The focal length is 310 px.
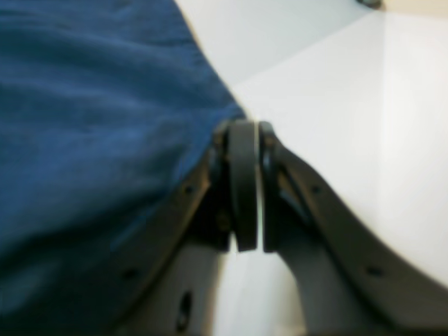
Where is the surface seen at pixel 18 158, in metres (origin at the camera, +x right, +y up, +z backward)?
(-0.084, 0.004, -0.135)

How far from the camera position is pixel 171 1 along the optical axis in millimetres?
189

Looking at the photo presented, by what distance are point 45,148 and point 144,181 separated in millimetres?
45

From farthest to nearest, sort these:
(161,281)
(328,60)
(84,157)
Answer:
(328,60)
(84,157)
(161,281)

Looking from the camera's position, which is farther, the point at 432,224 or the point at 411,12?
the point at 411,12

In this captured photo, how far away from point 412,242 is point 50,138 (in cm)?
17.8

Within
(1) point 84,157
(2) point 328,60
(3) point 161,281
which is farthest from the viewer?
(2) point 328,60

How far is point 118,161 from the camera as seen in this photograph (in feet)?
0.441

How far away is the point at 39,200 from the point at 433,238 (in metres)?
0.183

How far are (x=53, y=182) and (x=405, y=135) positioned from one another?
18.3 centimetres

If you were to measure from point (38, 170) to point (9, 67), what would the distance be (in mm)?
57

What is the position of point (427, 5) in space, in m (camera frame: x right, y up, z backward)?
(0.159, 0.128, -0.225)

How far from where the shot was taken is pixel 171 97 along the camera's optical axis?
155 mm

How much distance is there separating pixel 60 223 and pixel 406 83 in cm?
20.8

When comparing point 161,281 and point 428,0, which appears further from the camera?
point 428,0

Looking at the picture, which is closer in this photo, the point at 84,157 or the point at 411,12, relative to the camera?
the point at 84,157

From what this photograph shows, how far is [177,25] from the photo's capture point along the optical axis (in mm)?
174

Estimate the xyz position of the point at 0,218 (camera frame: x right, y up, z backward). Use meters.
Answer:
(-0.083, -0.019, -0.124)

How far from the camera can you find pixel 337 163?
16.2 cm

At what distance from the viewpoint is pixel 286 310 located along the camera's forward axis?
13.2cm

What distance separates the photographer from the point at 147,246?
6.7cm

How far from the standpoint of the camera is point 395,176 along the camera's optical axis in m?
0.162

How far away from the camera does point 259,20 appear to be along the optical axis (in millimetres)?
198
